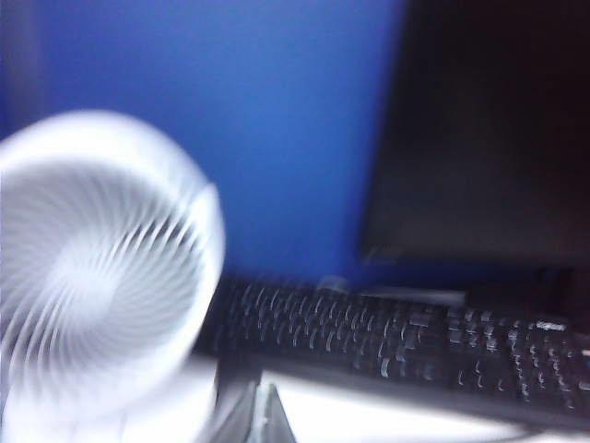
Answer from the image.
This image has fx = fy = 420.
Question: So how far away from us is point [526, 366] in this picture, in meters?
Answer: I'd estimate 0.433 m.

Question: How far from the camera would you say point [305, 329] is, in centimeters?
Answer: It's roughly 48.5 cm from the lens.

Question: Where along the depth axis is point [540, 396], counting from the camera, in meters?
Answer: It's roughly 0.405 m from the lens.

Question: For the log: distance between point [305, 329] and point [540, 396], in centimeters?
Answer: Approximately 24.4 cm.

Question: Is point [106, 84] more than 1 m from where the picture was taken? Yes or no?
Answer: No.

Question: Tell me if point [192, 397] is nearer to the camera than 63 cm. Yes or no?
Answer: Yes.

